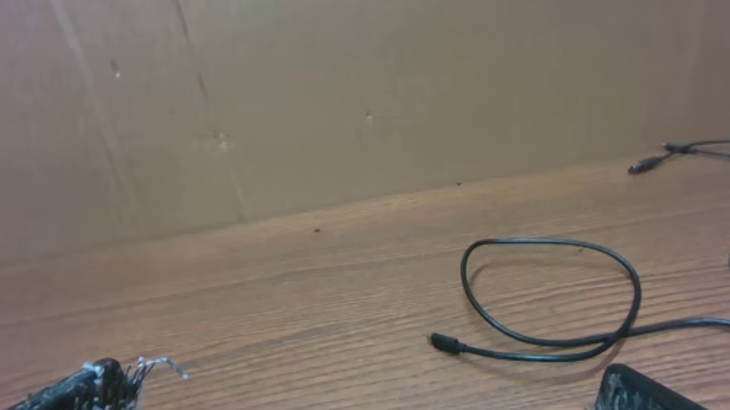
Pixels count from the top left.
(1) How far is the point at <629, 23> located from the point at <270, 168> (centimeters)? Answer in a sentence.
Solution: Taking depth into account, the point at <629, 23> and the point at <270, 168> are 47.5 centimeters apart.
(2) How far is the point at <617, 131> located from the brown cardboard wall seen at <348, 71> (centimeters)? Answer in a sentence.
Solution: Taking depth into account, the point at <617, 131> and the brown cardboard wall seen at <348, 71> are 35.6 centimeters apart.
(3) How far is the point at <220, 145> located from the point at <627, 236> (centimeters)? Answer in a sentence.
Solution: Taking depth into account, the point at <220, 145> and the point at <627, 236> are 48.2 centimeters apart.
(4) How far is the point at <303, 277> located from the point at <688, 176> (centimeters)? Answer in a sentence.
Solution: Taking depth into account, the point at <303, 277> and the point at <688, 176> are 45.2 centimeters apart.
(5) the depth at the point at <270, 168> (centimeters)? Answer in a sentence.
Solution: Looking through the camera, the point at <270, 168> is about 62.5 centimeters away.
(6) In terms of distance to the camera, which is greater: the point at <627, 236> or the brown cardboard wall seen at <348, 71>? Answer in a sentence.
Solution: Of the point at <627, 236> and the brown cardboard wall seen at <348, 71>, the one farther from the camera is the brown cardboard wall seen at <348, 71>.
